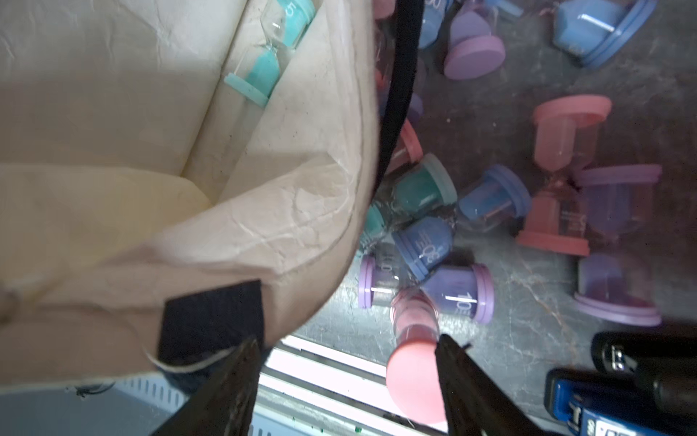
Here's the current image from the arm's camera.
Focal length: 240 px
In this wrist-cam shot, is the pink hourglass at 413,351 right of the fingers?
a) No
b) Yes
b)
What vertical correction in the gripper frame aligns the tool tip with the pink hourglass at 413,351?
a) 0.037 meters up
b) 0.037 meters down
b)
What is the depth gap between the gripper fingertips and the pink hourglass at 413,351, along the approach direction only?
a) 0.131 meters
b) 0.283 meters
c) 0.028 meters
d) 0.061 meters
c)
